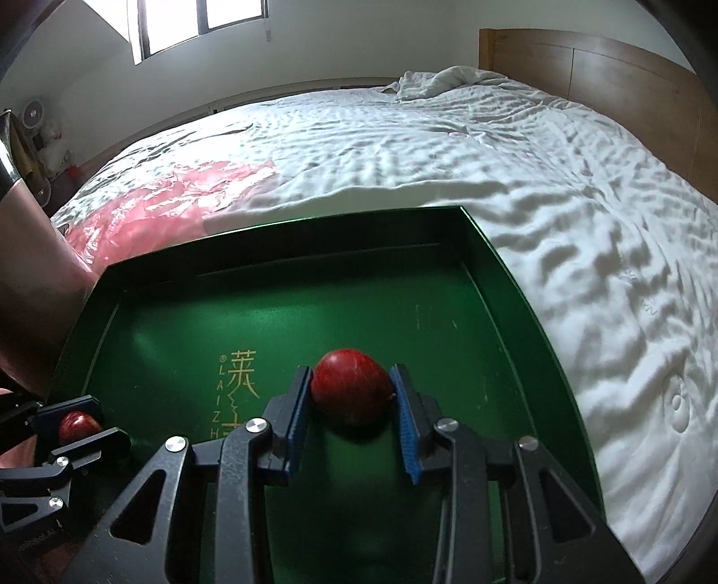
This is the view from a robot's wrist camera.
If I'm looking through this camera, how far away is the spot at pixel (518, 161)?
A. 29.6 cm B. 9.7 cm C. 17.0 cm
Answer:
A
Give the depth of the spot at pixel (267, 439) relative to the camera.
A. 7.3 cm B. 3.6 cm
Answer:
A
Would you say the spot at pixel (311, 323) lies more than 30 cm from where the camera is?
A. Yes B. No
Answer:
B
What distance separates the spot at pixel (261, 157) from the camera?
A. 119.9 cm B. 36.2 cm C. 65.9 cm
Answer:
B
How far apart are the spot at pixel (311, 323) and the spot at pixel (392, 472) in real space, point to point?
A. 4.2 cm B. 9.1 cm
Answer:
B
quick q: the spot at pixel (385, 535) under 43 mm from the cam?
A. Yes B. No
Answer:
B
